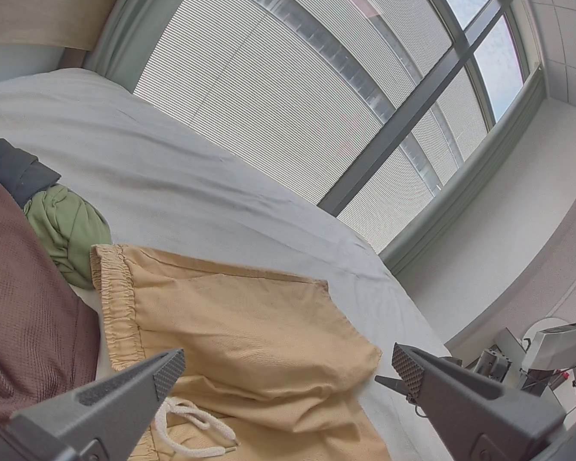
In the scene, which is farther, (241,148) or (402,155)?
(402,155)

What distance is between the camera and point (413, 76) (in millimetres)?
1189

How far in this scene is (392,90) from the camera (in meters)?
1.222

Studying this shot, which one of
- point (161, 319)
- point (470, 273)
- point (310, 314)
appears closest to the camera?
point (161, 319)

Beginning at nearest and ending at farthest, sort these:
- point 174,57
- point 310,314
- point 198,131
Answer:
point 310,314, point 174,57, point 198,131

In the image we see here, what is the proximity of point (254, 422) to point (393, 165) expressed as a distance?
161.6 cm

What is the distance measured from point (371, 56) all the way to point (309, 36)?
15.52 inches

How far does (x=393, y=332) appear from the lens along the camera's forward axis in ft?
2.002

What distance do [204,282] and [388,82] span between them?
60.44 inches

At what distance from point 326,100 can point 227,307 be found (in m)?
1.254

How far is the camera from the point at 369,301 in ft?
2.266

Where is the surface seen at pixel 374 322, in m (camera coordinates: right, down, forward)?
(0.247, 0.259, 0.578)

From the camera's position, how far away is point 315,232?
89.5 centimetres

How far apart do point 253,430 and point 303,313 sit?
247 mm

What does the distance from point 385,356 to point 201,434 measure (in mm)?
469

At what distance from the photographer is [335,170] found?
1.459 metres

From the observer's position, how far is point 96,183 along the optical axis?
0.283 meters

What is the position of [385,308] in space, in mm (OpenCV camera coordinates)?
(352, 278, 736)

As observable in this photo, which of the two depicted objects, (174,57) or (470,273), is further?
(470,273)

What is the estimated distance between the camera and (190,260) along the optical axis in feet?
0.972

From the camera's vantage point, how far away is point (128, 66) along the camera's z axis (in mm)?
697

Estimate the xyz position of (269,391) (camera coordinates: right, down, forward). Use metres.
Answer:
(-0.018, 0.161, 0.191)

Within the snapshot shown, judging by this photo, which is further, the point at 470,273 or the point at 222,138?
the point at 470,273
